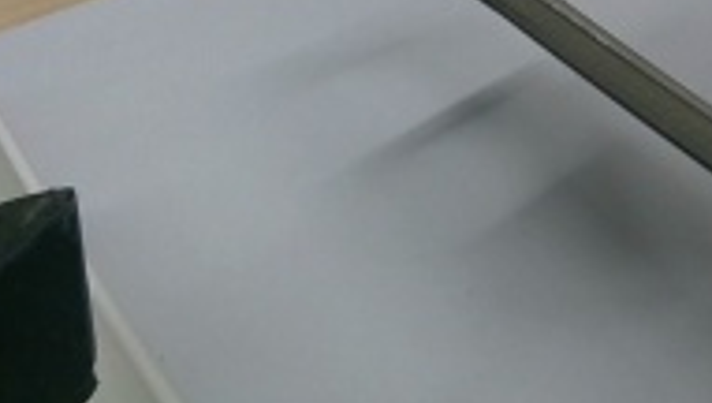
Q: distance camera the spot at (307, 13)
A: 396mm or so.
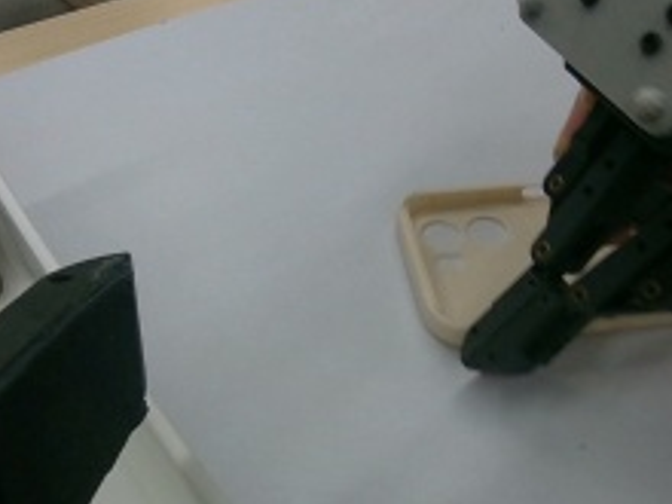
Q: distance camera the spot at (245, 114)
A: 359mm or so.
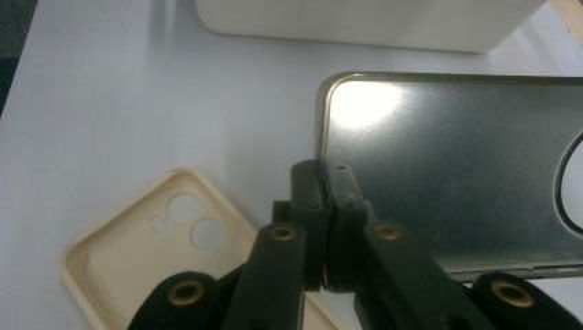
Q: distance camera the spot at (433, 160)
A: 99mm or so.
